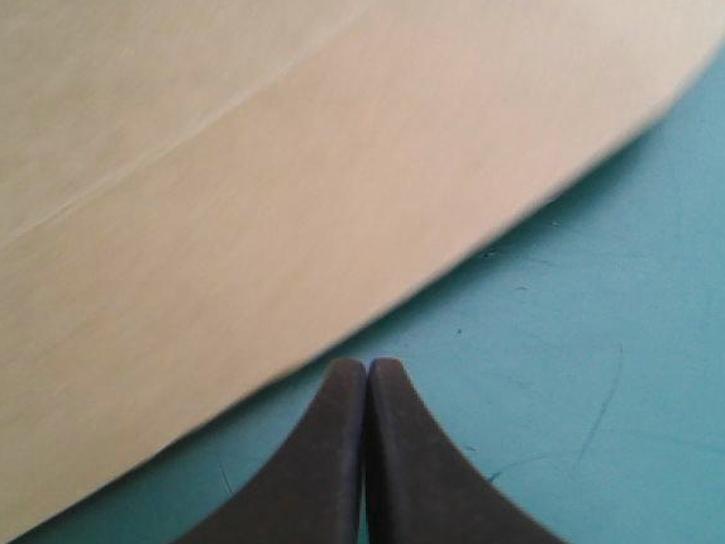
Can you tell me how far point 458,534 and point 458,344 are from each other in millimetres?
155

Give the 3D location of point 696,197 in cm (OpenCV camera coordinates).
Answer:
(12.4, -2.8, 23.5)

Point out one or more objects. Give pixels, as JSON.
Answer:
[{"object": "lid", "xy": [208, 192]}]

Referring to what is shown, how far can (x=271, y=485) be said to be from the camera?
0.255 ft

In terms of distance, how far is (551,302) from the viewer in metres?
0.224

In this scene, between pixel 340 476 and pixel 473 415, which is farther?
pixel 473 415

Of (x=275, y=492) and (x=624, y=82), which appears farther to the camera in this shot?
(x=624, y=82)

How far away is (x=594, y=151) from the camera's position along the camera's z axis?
242 millimetres

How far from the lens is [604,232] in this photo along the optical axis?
23.2 cm

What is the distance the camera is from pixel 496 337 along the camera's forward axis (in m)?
0.221

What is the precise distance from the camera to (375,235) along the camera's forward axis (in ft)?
0.765

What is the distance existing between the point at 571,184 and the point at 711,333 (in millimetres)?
71

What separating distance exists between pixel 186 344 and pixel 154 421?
2.7 cm

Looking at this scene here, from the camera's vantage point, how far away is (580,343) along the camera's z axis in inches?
8.67

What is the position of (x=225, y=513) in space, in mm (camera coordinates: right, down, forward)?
(-15, 27, 72)

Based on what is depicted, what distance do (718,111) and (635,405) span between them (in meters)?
0.122

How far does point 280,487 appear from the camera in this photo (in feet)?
0.253
